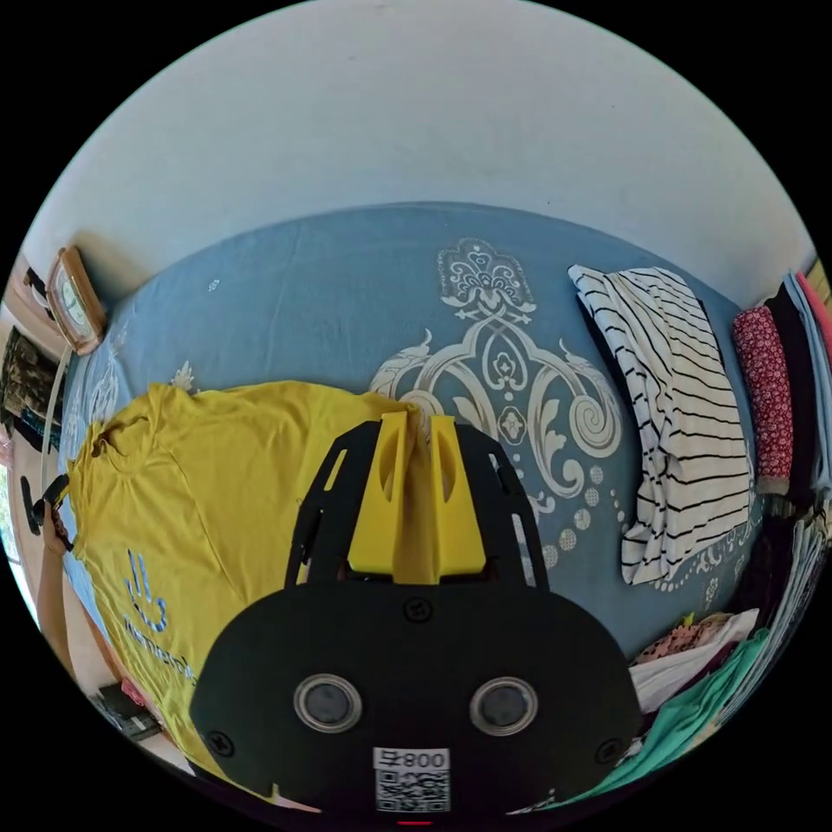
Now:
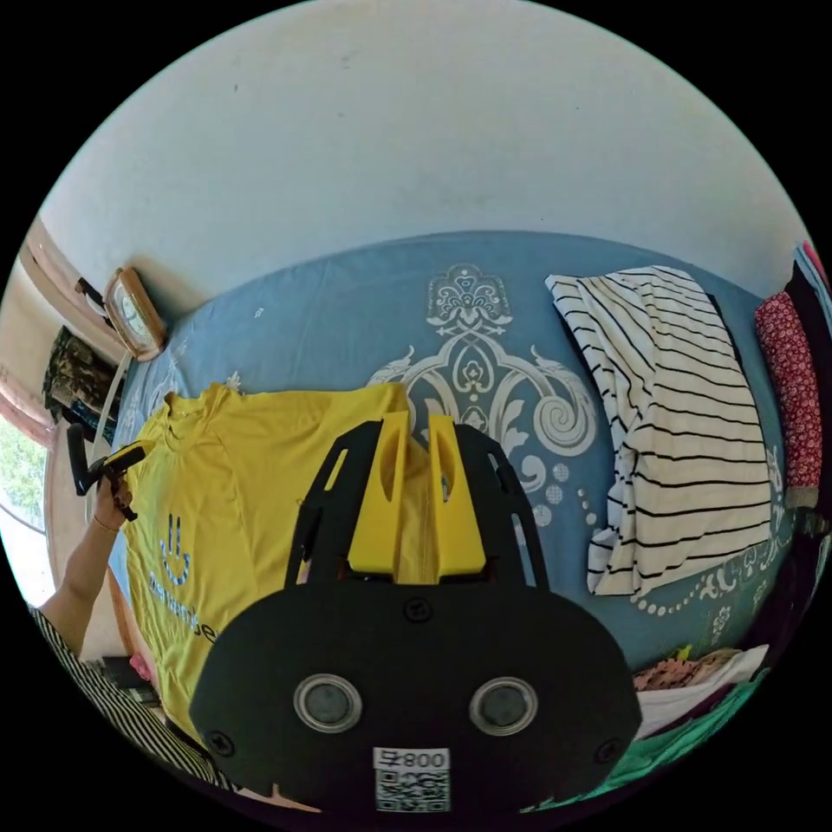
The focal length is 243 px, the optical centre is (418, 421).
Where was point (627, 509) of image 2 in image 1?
[659, 507]
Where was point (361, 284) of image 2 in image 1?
[350, 251]
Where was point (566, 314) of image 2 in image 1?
[596, 310]
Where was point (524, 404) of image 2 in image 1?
[560, 404]
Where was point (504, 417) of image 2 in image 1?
[542, 418]
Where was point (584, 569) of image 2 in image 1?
[618, 563]
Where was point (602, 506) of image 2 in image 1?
[630, 504]
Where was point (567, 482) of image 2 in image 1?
[601, 484]
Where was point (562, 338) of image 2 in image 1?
[585, 333]
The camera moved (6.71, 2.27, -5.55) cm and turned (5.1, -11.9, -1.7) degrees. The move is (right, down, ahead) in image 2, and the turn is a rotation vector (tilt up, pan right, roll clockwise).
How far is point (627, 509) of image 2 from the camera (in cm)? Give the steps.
In image 1: (659, 507)
Lens distortion: too large to triangulate
Depth ~ 14.2 cm
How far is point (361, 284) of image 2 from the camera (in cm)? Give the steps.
In image 1: (350, 251)
Lens distortion: too large to triangulate
Depth ~ 34.8 cm
